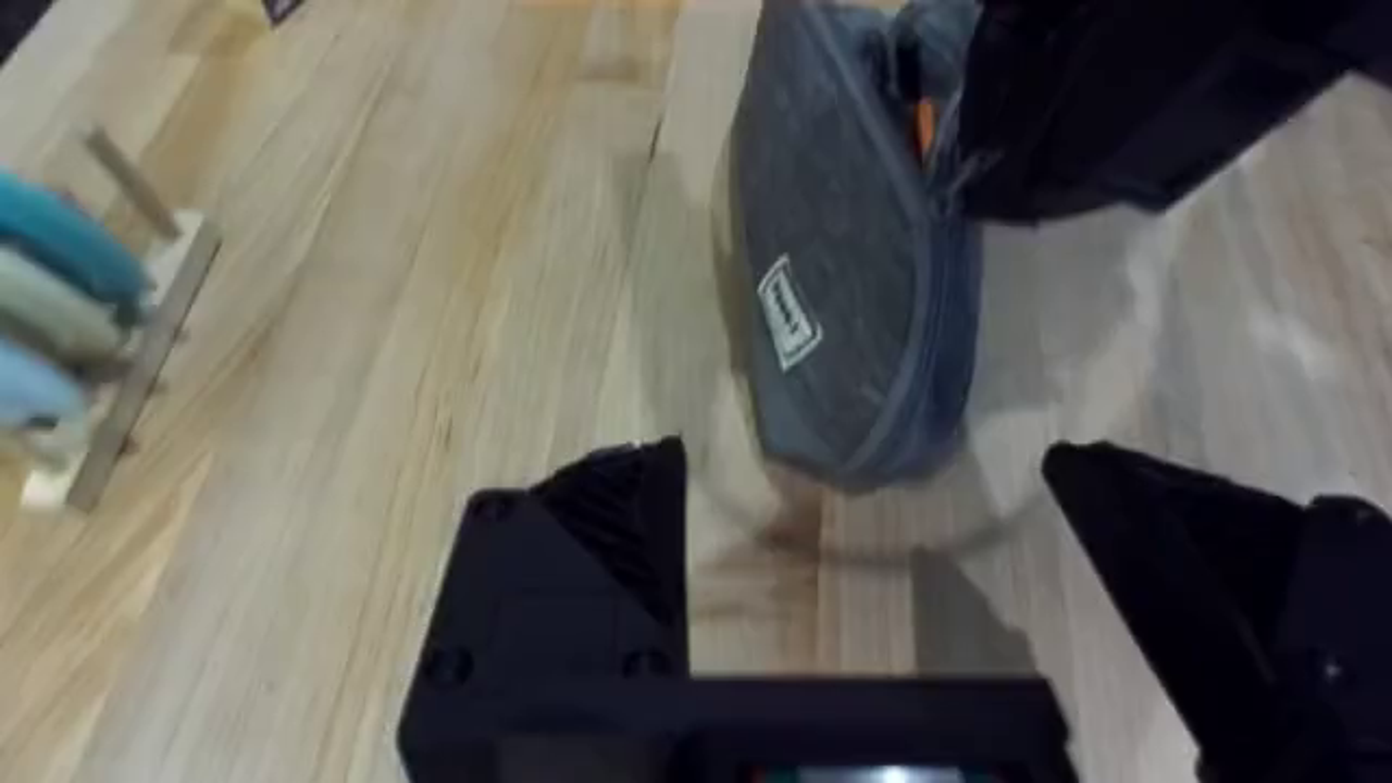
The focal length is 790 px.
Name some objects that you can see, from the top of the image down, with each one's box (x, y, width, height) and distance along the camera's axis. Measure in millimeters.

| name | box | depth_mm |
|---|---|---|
| light blue plate | [0, 172, 148, 154] | 247 |
| beige plate | [0, 246, 124, 117] | 250 |

